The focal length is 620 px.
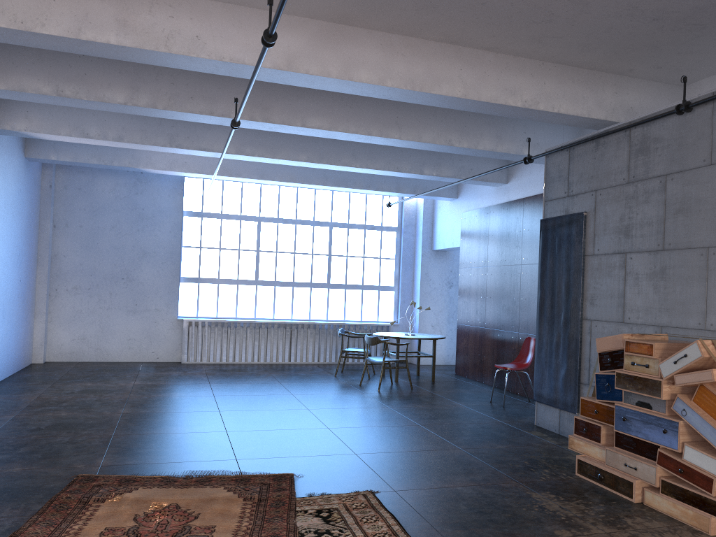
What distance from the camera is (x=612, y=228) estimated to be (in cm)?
636

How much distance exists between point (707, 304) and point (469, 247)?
6678 millimetres

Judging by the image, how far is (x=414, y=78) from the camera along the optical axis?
19.3 ft

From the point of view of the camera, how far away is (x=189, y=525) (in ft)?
12.7

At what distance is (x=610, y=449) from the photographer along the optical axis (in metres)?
5.12

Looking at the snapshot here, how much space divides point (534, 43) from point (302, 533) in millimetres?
4762

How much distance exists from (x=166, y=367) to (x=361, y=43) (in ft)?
25.4

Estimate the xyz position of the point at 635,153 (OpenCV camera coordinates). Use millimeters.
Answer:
(2472, -1264, 6088)

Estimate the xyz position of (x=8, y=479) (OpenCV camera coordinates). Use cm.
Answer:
(-286, 150, 471)

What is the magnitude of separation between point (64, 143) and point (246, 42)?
20.4 feet

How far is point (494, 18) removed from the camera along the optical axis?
541 cm

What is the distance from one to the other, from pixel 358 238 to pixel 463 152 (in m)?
5.50

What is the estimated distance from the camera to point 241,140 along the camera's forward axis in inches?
358

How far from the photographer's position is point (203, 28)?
207 inches

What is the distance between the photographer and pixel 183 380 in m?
9.94

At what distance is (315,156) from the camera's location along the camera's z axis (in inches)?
373

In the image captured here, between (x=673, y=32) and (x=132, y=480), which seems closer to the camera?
(x=132, y=480)

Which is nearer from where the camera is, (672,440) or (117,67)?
(672,440)

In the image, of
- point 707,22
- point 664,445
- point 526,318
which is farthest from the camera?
point 526,318

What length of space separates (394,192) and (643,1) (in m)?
7.24

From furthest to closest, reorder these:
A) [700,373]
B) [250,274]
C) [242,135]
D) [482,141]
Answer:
[250,274], [242,135], [482,141], [700,373]

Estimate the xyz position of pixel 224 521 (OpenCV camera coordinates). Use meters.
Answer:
(-1.03, 1.53, 3.97)

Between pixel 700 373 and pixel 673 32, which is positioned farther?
pixel 673 32
